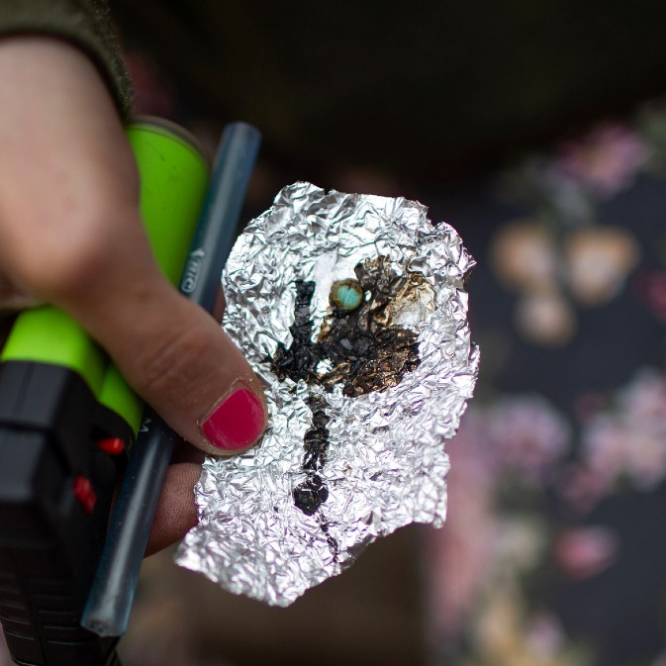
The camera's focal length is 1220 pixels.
I'm curious how wide the blue-gray pen tube at (152, 429) is. Use centimeters. Answer: 0.8
From the camera, how far is the crumpled aluminum foil at (335, 388) in centimeters? Answer: 28.8
What is the maximum extent of the blue-gray pen tube at (152, 429) in centimeters? Answer: 12.0
How wide is the crumpled aluminum foil at (335, 388), so I know how far to open the claw in centimeters? Answer: 6.0
